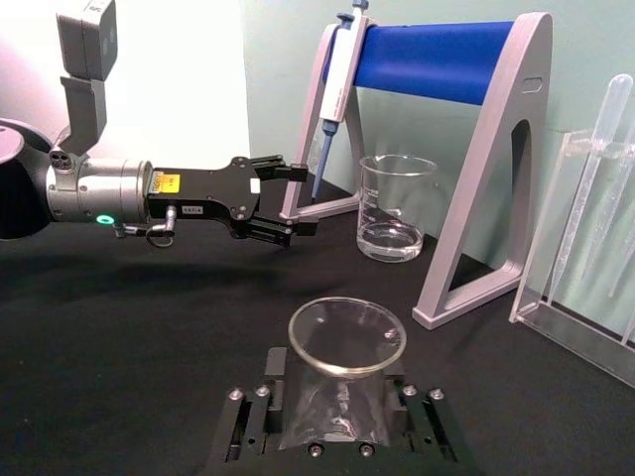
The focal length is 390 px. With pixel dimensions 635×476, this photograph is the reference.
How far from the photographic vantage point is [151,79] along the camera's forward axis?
0.897 meters

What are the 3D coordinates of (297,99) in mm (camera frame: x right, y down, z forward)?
(-37, -288, 809)

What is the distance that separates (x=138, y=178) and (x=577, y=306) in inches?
17.66

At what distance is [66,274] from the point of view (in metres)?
0.455

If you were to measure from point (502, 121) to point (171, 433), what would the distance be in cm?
34.8

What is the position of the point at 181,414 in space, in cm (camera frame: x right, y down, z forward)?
(-9.9, 12.9, 28.5)

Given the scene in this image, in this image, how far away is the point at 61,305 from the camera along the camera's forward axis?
40.0 centimetres

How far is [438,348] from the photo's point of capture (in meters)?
0.354

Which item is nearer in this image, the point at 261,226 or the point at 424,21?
the point at 261,226

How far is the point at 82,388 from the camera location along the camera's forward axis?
30.5 centimetres

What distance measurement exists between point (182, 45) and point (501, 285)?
0.853m

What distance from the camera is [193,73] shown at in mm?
933

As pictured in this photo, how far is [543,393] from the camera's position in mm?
309

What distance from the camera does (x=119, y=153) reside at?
0.934 metres

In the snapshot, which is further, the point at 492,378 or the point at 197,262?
the point at 197,262

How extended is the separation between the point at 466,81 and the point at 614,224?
18.9 centimetres

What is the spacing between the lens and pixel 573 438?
0.896 ft

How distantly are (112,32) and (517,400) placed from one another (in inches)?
15.62

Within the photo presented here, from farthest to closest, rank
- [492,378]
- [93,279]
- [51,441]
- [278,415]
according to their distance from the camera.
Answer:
[93,279] > [492,378] > [51,441] > [278,415]

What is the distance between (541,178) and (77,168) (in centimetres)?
44.2

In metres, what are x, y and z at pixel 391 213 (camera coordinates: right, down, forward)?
(0.091, -0.029, 0.469)

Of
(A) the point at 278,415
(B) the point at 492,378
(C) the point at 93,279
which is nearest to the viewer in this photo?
(A) the point at 278,415

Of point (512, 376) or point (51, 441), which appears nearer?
point (51, 441)
